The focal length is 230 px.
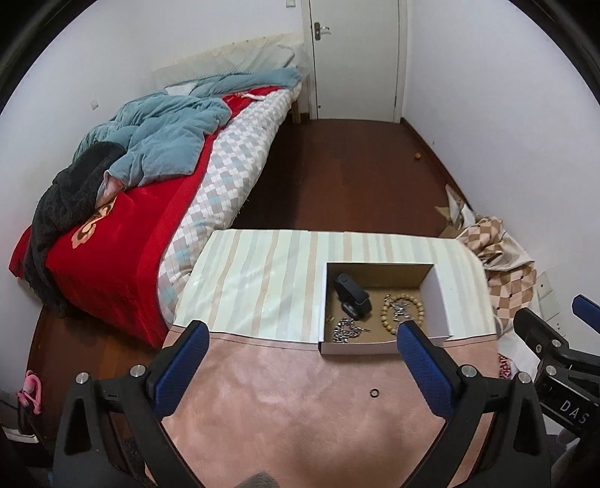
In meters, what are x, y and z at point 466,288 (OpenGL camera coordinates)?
(0.308, -0.062, -0.349)

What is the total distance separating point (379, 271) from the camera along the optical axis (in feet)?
1.10

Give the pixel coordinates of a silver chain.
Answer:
(347, 330)

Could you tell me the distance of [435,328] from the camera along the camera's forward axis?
0.955 feet

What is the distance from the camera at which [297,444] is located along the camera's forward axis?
0.23 meters

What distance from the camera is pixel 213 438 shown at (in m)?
0.23

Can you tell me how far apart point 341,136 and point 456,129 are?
960 millimetres

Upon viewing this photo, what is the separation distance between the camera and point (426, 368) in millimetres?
75

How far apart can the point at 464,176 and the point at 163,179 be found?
1462 millimetres

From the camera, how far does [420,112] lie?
1.45m

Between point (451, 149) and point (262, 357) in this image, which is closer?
point (262, 357)

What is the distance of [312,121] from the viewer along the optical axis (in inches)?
77.08

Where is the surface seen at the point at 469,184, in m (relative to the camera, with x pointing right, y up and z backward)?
(0.947, 0.398, -1.008)

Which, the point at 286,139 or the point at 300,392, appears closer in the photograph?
the point at 300,392

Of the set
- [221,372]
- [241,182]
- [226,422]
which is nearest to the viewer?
[226,422]

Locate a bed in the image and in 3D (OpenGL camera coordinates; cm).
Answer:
[123,240], at (-40.5, 3.3, -40.8)

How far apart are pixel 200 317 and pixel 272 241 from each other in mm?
199

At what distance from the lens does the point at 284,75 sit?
131.3 cm

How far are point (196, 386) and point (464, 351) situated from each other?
0.43 m
